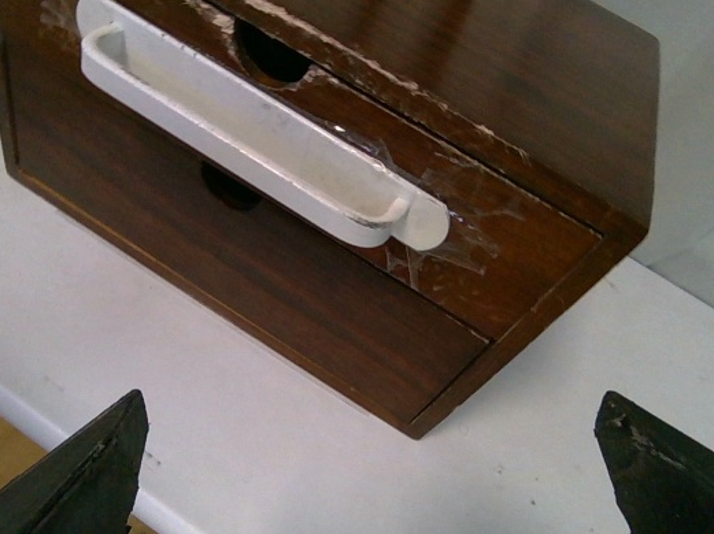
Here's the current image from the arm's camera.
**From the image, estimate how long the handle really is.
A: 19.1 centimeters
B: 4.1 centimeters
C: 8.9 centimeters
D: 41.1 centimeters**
A

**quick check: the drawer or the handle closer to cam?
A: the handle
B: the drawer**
A

